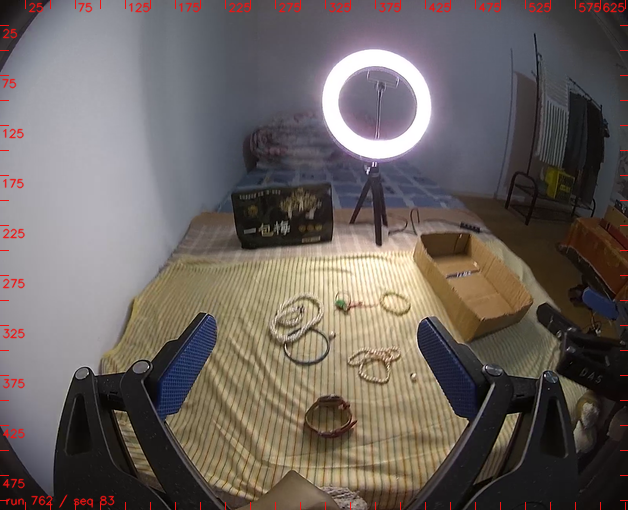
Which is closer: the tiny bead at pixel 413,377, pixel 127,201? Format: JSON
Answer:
{"value": "tiny bead at pixel 413,377"}
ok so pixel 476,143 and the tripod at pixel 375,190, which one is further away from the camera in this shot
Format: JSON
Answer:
{"value": "pixel 476,143"}
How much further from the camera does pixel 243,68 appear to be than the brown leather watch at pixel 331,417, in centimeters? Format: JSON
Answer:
{"value_cm": 77.1}
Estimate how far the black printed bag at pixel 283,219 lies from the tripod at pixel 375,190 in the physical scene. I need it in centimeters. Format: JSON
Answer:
{"value_cm": 23.8}
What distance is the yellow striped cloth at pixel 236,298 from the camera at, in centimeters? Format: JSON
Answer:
{"value_cm": 43.5}
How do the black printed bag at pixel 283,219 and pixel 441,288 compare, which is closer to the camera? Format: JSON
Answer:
{"value": "pixel 441,288"}
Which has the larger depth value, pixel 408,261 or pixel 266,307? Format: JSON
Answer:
{"value": "pixel 408,261"}
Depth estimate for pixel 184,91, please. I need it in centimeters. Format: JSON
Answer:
{"value_cm": 54.7}
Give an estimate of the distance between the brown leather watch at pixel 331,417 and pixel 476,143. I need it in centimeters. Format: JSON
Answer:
{"value_cm": 224.4}
